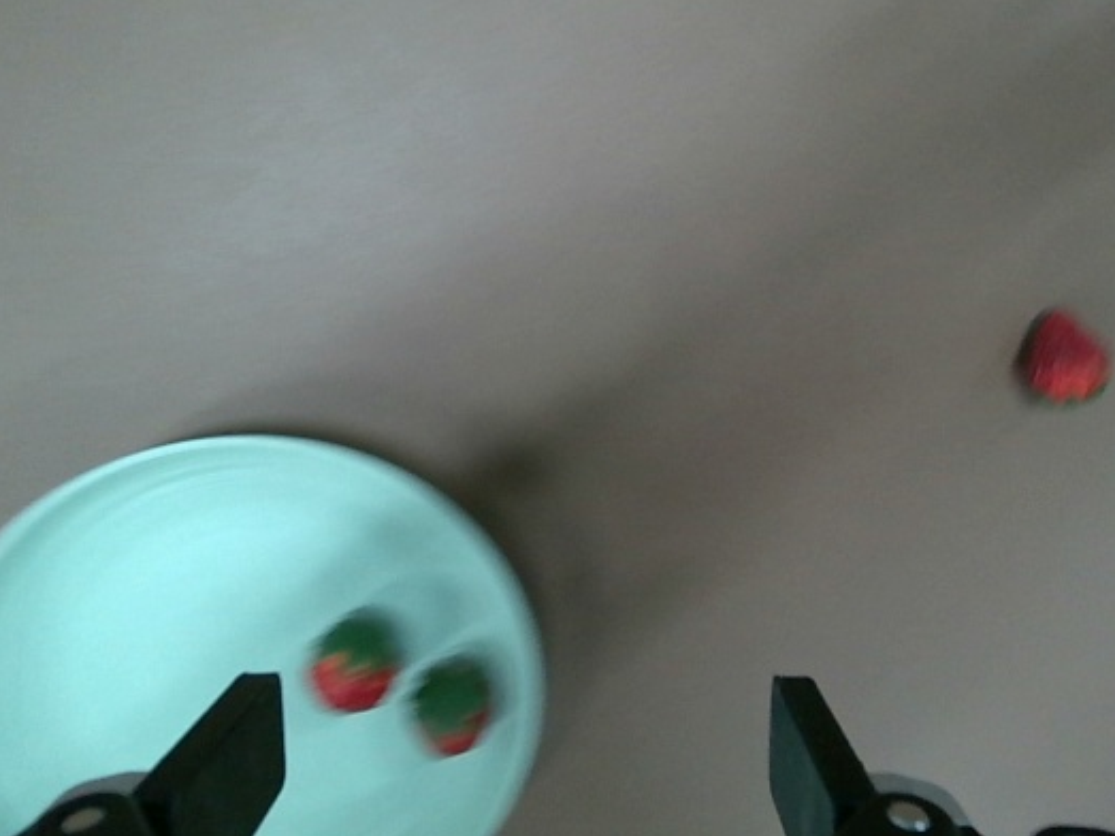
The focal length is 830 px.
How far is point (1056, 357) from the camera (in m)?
0.336
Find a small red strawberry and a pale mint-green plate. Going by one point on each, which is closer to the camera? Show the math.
Small red strawberry: pixel (1067, 361), depth ~ 33.5 cm
Pale mint-green plate: pixel (188, 564), depth ~ 29.2 cm
Depths: 29.2 < 33.5
Closer to the camera: pale mint-green plate
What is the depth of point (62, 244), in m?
0.276
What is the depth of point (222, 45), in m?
0.276
